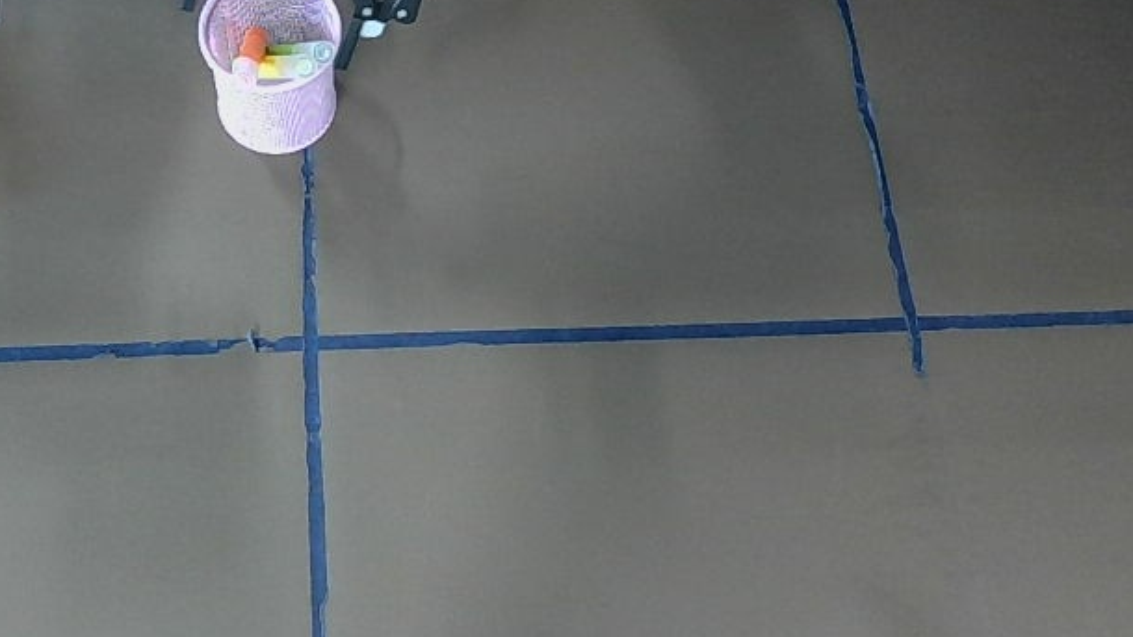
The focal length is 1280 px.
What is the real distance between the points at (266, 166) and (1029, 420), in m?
0.533
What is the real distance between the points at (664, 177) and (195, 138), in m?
0.327
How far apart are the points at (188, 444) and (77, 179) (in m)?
0.203
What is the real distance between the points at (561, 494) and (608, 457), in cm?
3.8
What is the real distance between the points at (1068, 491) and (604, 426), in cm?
29.7
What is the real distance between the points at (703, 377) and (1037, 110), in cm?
33.1
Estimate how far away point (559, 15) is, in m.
0.948
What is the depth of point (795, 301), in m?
0.860
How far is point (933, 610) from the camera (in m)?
0.781
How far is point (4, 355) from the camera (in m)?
0.822
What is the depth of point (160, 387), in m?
0.816
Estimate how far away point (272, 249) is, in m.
0.860
